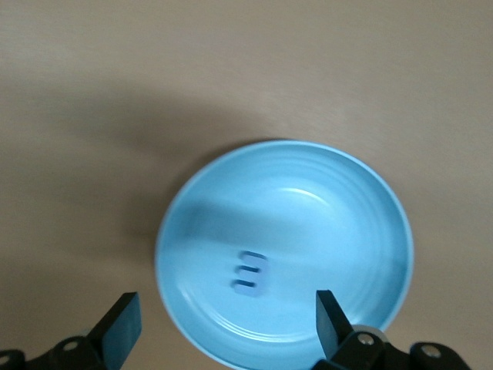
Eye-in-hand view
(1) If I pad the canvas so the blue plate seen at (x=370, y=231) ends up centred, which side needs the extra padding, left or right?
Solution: right
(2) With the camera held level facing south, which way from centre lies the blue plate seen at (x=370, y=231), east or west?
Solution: west
